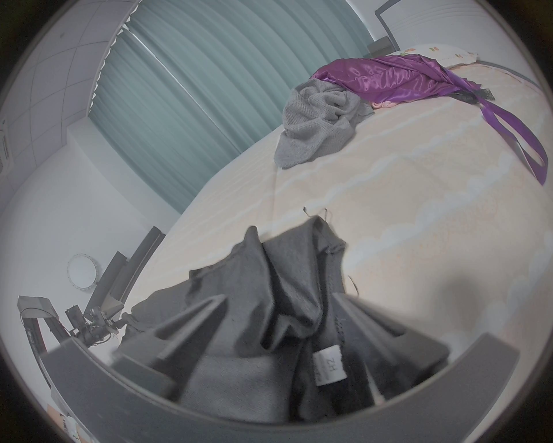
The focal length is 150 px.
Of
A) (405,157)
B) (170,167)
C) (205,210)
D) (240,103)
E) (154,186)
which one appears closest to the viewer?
(405,157)

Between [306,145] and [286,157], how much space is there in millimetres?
54

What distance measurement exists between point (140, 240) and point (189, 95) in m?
2.056

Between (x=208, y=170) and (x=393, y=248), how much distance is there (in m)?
2.066

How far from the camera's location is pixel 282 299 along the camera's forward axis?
4.18 inches

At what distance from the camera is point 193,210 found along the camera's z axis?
2.177 feet

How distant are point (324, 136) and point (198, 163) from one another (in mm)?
1982

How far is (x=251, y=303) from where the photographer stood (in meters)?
0.113

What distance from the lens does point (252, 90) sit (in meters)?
1.106

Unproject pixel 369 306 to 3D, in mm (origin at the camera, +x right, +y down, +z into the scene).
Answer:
(55, 50, 72)

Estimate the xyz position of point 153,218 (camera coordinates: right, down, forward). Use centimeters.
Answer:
(-198.7, -4.7, 199.7)

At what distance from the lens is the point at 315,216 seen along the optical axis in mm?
135

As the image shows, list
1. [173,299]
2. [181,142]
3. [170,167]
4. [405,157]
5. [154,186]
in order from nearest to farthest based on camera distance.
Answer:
[405,157]
[173,299]
[181,142]
[170,167]
[154,186]

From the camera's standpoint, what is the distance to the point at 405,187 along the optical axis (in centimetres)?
10.1

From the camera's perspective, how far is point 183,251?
1.165ft

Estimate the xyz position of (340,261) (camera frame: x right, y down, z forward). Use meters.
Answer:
(0.048, 0.030, 0.104)

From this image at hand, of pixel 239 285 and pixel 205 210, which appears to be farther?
pixel 205 210

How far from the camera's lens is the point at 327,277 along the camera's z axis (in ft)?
0.329

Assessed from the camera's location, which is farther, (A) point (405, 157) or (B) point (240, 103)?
(B) point (240, 103)

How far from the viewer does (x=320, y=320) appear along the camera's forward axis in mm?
81

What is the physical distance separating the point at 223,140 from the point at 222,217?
5.051 ft

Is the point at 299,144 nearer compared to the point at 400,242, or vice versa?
the point at 400,242

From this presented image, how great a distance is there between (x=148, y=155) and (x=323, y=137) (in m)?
2.579
